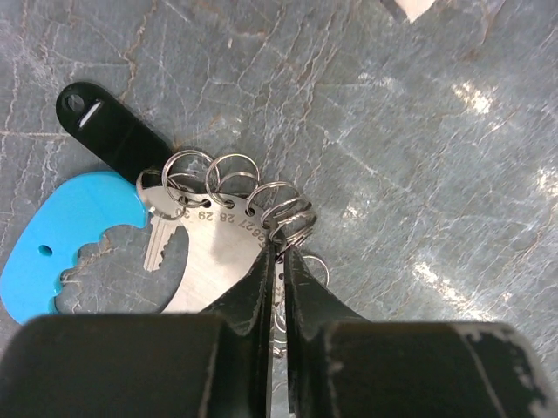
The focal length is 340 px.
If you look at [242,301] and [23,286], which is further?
[23,286]

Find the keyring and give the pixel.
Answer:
[209,248]

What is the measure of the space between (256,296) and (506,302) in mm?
148

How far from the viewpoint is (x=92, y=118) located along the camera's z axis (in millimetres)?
129

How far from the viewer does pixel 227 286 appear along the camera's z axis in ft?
0.56

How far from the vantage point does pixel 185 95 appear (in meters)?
0.13

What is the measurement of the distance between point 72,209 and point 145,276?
0.05 meters

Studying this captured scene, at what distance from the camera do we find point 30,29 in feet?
0.39

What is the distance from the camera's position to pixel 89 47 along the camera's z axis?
121 mm

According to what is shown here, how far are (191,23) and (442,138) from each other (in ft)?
0.34

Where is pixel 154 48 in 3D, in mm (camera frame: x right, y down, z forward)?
(-46, -58, 121)

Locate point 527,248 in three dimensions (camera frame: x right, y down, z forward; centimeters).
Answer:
(11.3, 1.8, 15.6)

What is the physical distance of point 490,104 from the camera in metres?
0.13

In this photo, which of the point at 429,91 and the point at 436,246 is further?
the point at 436,246

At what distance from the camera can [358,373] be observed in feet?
0.10

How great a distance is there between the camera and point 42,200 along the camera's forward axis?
15.2cm

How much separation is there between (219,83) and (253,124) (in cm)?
1.9

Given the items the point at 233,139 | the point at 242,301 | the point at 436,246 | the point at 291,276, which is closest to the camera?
the point at 242,301
